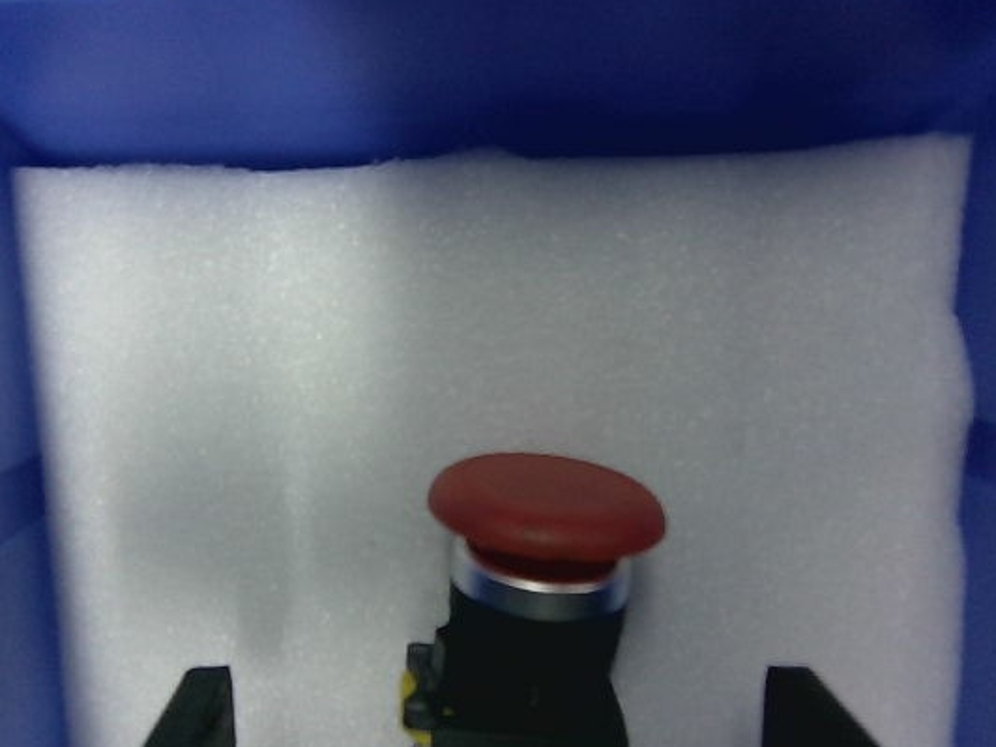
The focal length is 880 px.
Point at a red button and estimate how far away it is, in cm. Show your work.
Pixel: (560, 513)
Edges: (428, 498), (663, 534)
Apparent span = sqrt((663 - 428)^2 + (534 - 498)^2) = 238 px
Physical span ≈ 4.5 cm
Distance = focal length * physical span / apparent span = 880 * 4.5 / 238 = 16.6 cm
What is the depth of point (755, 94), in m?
0.161
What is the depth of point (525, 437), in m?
0.182
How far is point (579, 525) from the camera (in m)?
0.157
